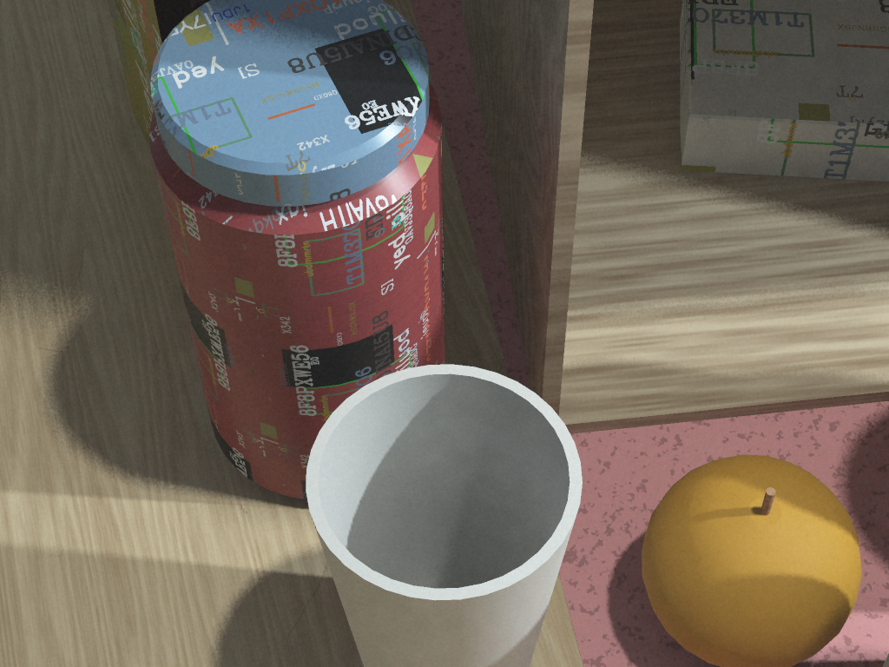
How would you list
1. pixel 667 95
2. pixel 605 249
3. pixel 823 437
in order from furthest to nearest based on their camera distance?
pixel 667 95, pixel 605 249, pixel 823 437

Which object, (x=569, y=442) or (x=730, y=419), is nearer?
(x=569, y=442)

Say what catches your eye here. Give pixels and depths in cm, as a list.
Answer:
- cup [444,515]: 44.8 cm

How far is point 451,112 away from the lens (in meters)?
0.60

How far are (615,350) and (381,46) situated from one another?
160mm

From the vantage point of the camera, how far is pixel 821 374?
0.52 meters

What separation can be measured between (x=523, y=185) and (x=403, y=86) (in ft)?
0.33

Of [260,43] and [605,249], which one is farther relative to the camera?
[605,249]

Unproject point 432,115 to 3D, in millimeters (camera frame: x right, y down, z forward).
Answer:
(-3, -55, 414)

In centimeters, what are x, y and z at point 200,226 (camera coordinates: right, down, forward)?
(-6.0, -2.6, 40.2)

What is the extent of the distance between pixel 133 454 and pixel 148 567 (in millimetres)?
41

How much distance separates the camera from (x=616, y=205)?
56.3cm

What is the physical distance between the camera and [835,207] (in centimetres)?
56.1

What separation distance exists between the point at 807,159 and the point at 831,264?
40mm

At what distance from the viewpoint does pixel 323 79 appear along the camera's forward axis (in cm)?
39.7

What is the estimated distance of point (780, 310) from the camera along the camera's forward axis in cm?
53.5

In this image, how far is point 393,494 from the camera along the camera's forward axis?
17.11 inches

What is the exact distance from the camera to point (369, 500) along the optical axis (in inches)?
16.84
